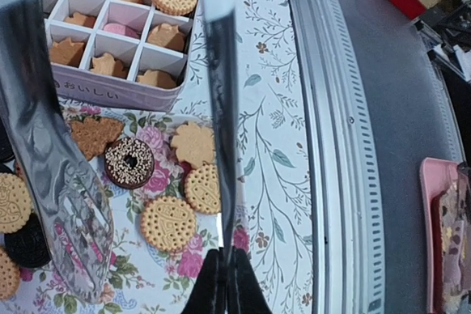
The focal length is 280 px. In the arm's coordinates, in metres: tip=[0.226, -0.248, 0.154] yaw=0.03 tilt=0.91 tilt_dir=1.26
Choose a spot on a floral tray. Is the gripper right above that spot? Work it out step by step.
Floral tray: at (150, 281)
Where the gripper would land: (162, 240)
Error right in the image ~ -0.008 m
Error up in the image ~ -0.038 m
Image right, in the arm's axes = (cos(yaw), sin(yaw)) = (cos(0.03), sin(0.03)) = (1.000, 0.030)
Image up, in the arm's axes = (-sin(yaw), cos(yaw)) = (-0.030, 1.000)
Move = error right * image right + error up * image up = -0.008 * (1.000, 0.030) + (-0.038) * (-0.030, 1.000) = (-0.007, -0.038) m
New position = tip + move = (0.226, -0.248) + (-0.007, -0.038) = (0.219, -0.286) m
Length of the move = sqrt((-0.007)**2 + (-0.038)**2) = 0.039 m
Lined up (within 0.02 m)? 0.039 >= 0.02, so no
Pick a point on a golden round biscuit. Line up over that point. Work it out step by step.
Golden round biscuit: at (5, 200)
Where the gripper would land: (162, 240)
Error right in the image ~ -0.134 m
Error up in the image ~ 0.016 m
Image right, in the arm's axes = (cos(yaw), sin(yaw)) = (cos(0.03), sin(0.03)) = (1.000, 0.030)
Image up, in the arm's axes = (-sin(yaw), cos(yaw)) = (-0.030, 1.000)
Move = error right * image right + error up * image up = -0.134 * (1.000, 0.030) + 0.016 * (-0.030, 1.000) = (-0.134, 0.012) m
New position = tip + move = (0.226, -0.248) + (-0.134, 0.012) = (0.092, -0.236) m
Length of the move = sqrt((-0.134)**2 + 0.012**2) = 0.135 m
Lined up to begin with (within 0.02 m)? 0.135 >= 0.02, so no
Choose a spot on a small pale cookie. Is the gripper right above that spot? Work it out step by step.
Small pale cookie: at (192, 141)
Where the gripper would land: (162, 240)
Error right in the image ~ 0.023 m
Error up in the image ~ 0.090 m
Image right, in the arm's axes = (cos(yaw), sin(yaw)) = (cos(0.03), sin(0.03)) = (1.000, 0.030)
Image up, in the arm's axes = (-sin(yaw), cos(yaw)) = (-0.030, 1.000)
Move = error right * image right + error up * image up = 0.023 * (1.000, 0.030) + 0.090 * (-0.030, 1.000) = (0.020, 0.091) m
New position = tip + move = (0.226, -0.248) + (0.020, 0.091) = (0.246, -0.157) m
Length of the move = sqrt(0.020**2 + 0.091**2) = 0.093 m
Lined up (within 0.02 m)? 0.093 >= 0.02, so no
